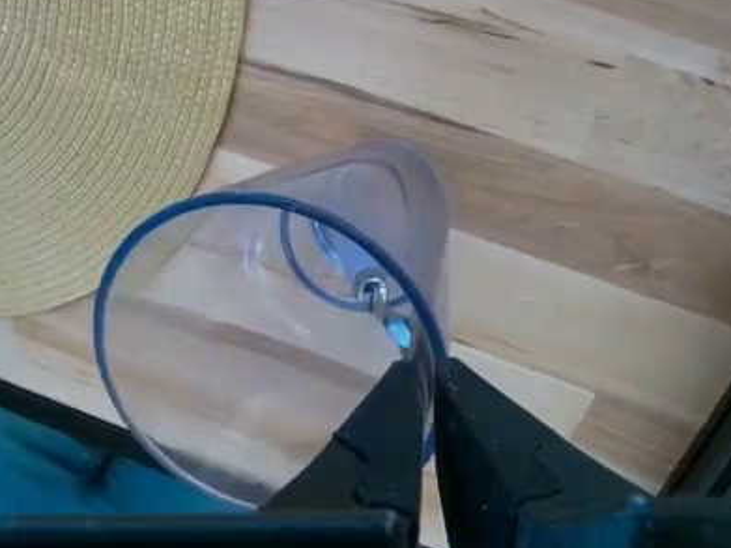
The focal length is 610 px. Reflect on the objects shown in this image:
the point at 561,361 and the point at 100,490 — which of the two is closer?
the point at 561,361

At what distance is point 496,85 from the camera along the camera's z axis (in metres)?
0.248

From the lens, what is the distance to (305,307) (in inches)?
11.98

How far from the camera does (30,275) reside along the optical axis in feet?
1.084

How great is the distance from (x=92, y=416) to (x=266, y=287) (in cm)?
15.3

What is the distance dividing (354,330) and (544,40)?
0.156 m

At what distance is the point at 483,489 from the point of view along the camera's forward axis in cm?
7.1

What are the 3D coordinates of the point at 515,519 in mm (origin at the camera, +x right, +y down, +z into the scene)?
(15, 25, 61)

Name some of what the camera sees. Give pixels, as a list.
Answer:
- glass [264, 339]

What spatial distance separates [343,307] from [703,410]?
177 millimetres

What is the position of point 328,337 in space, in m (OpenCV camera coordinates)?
(-0.019, 0.032, 0.307)

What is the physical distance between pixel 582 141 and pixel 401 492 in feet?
0.721

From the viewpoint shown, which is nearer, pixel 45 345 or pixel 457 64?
pixel 457 64

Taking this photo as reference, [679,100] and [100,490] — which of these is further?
[100,490]

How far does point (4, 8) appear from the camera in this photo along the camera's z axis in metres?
0.277

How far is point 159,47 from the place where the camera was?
0.883 feet

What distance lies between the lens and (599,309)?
274mm

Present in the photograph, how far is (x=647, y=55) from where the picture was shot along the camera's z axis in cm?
23.2
